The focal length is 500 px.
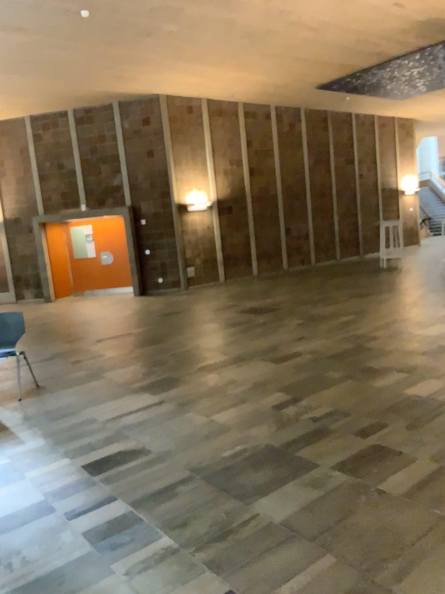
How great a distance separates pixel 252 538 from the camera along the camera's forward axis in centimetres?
236

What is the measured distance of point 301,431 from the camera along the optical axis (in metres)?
3.48

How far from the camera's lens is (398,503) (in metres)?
2.53

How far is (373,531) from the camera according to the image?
2326 mm

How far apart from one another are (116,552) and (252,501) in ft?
2.45

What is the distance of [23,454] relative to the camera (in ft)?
11.6

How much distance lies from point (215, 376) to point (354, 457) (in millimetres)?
2087

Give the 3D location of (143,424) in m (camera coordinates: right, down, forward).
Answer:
(-0.62, 1.00, 3.87)

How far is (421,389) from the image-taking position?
158 inches

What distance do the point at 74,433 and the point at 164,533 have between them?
63.3 inches

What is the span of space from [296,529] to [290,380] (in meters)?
2.24

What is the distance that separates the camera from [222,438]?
3.49 m

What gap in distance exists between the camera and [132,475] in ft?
10.1

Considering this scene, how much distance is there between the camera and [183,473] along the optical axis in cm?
304

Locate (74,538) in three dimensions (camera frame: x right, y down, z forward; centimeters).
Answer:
(-75, 121, 248)

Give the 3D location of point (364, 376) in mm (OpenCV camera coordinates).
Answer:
(1275, 731, 4512)
